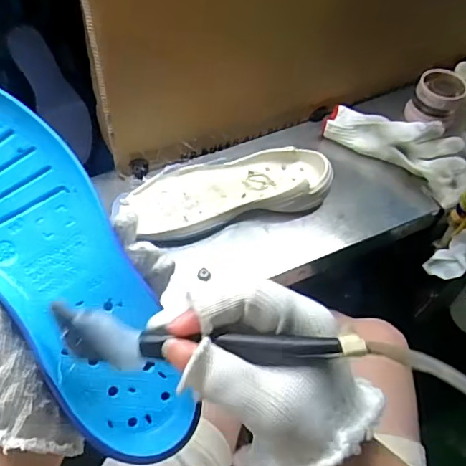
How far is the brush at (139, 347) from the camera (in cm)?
25.3
